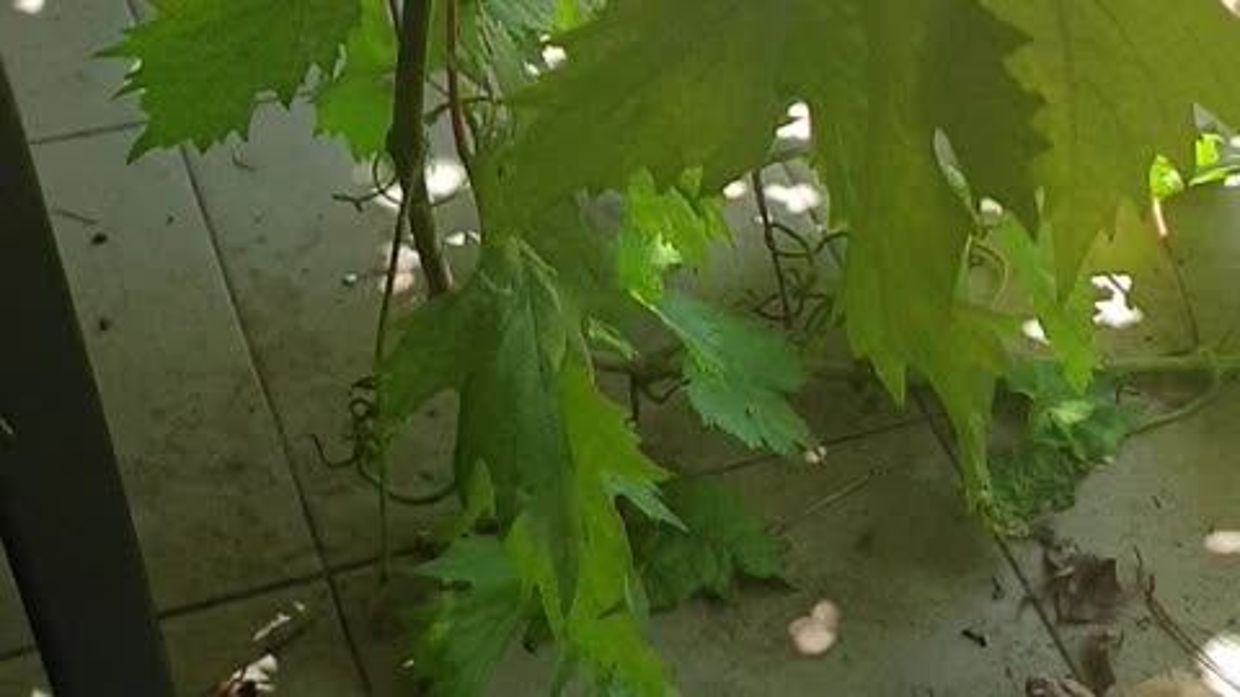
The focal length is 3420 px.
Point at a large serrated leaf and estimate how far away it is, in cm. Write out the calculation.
Location: (740, 375)
Endpoints: (672, 295), (799, 447)
Apparent size = √((799 − 672)² + (447 − 295)²) = 198 px
True size ≈ 8.2 cm
Distance = focal length × true size ÷ apparent size = 3420 × 8.2 ÷ 198 = 141.6 cm
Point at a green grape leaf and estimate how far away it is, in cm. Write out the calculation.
Location: (523, 409)
Endpoints: (505, 243), (561, 613)
Apparent size = √((561 − 505)² + (613 − 243)²) = 374 px
True size ≈ 12.7 cm
Distance = focal length × true size ÷ apparent size = 3420 × 12.7 ÷ 374 = 116.1 cm
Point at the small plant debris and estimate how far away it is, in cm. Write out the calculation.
Location: (1086, 584)
Endpoints: (1042, 561), (1127, 602)
Apparent size = √((1127 − 1042)² + (602 − 561)²) = 94 px
True size ≈ 4.0 cm
Distance = focal length × true size ÷ apparent size = 3420 × 4.0 ÷ 94 = 145.5 cm
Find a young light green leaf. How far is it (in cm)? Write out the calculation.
Location: (1052, 300)
Endpoints: (1008, 218), (1091, 378)
Apparent size = √((1091 − 1008)² + (378 − 218)²) = 180 px
True size ≈ 6.9 cm
Distance = focal length × true size ÷ apparent size = 3420 × 6.9 ÷ 180 = 131.1 cm
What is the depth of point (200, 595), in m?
1.404
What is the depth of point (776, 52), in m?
0.866
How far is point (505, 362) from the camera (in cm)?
116.2
